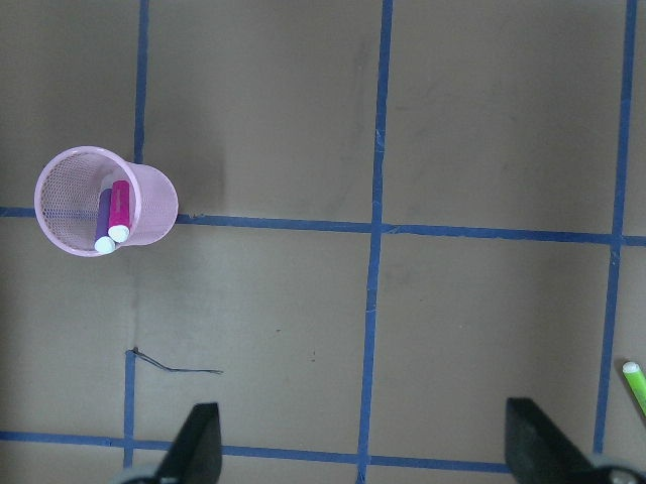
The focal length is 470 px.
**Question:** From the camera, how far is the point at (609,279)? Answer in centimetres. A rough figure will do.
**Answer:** 46 centimetres

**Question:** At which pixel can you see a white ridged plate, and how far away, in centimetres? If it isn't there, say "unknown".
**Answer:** unknown

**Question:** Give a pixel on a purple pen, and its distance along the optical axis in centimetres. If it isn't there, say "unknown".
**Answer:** (103,213), 39 centimetres

